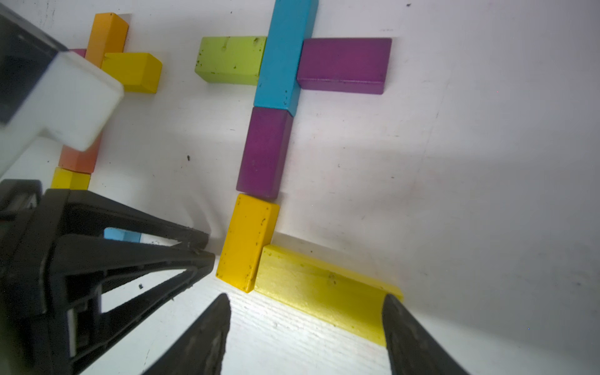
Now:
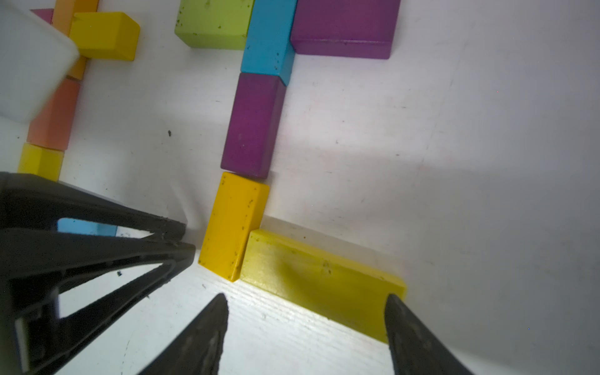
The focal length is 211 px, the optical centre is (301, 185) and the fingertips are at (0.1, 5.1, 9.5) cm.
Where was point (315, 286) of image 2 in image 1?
[322, 296]
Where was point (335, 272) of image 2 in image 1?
[339, 282]
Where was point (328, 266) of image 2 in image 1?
[333, 277]
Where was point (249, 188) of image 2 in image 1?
[261, 208]
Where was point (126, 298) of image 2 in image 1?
[154, 299]
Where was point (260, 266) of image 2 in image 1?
[272, 278]
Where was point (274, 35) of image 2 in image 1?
[283, 75]
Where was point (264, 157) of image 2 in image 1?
[275, 180]
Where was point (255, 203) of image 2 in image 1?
[267, 221]
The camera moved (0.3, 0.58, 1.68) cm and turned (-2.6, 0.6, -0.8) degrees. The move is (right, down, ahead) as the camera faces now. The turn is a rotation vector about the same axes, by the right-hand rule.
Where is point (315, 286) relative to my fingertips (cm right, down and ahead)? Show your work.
In image 1: (322, 296)
Lens distortion: small
With the camera's turn undone = (322, 296) rotated by (2.6, -0.6, 0.8) degrees = (318, 284)
Parallax in x = 318 - 315 = 3 px, too small to triangulate
Depth by eye: about 11.7 cm
Right of the camera: about 0.8 cm
Down from the camera: about 5.2 cm
From the fingertips = (right, down, depth) - fingertips = (0.8, 5.2, 11.7) - (0.1, 5.1, 9.5) = (0.7, 0.1, 2.2) cm
Would closing now pinch that exact spot? no
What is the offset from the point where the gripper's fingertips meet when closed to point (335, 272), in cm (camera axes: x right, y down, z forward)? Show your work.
In image 1: (339, 282)
Lens distortion: small
With the camera's turn undone = (339, 282) rotated by (2.6, -0.6, 0.8) degrees = (335, 271)
Parallax in y = 271 - 272 = -1 px, too small to triangulate
Depth by eye: about 11.4 cm
Right of the camera: about 1.9 cm
Down from the camera: about 4.4 cm
From the fingertips = (right, down, depth) - fingertips = (1.9, 4.4, 11.4) - (0.1, 5.1, 9.5) = (1.8, -0.7, 1.9) cm
Would closing now pinch that exact spot? no
